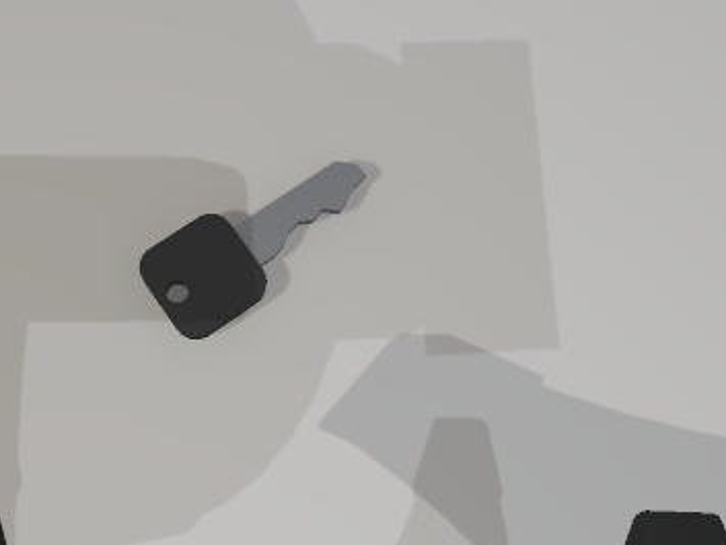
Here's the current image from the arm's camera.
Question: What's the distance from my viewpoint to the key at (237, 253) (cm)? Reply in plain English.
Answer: 15.6 centimeters or so.

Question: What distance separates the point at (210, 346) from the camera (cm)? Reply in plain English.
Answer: 15.4 centimeters or so.

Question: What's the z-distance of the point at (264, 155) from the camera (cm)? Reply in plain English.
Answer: The point at (264, 155) sits about 16.5 centimeters away.

